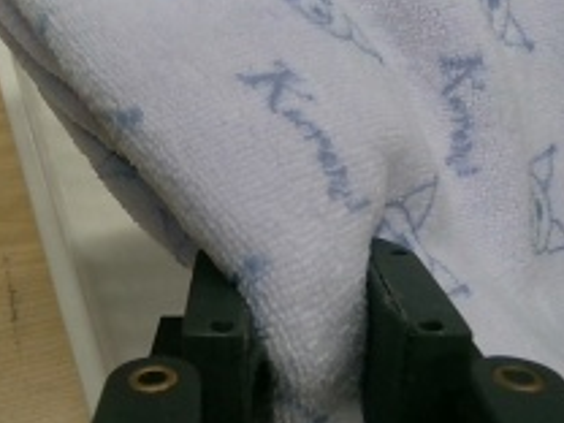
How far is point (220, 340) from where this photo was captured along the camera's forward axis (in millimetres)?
74

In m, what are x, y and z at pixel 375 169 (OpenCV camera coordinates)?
(0.015, -0.006, 0.095)

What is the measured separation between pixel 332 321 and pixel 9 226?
0.190 m

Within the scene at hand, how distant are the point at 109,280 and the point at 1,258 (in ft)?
0.145

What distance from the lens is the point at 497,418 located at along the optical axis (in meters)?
0.064

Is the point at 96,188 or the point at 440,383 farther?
the point at 96,188

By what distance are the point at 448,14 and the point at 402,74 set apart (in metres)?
0.016

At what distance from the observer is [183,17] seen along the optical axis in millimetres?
91

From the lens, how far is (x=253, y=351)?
0.083 m

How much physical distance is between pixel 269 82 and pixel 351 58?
0.70 inches

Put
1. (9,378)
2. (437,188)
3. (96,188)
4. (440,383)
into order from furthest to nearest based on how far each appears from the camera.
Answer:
(96,188) → (9,378) → (437,188) → (440,383)

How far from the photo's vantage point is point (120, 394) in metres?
0.065

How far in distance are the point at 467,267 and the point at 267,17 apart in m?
0.067

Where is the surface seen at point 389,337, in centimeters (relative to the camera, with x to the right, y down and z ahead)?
(1.5, 1.8, 8.1)

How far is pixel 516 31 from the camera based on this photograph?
0.482 feet

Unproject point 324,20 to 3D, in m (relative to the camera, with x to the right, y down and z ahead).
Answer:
(0.007, -0.032, 0.102)

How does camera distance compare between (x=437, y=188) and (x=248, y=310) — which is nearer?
(x=248, y=310)

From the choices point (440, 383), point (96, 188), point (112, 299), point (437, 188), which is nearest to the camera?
point (440, 383)

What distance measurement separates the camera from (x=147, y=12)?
8.8 centimetres

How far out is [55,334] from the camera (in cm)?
21.2

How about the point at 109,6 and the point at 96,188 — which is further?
the point at 96,188

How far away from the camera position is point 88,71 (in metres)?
0.080

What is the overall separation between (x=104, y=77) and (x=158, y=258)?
164 mm
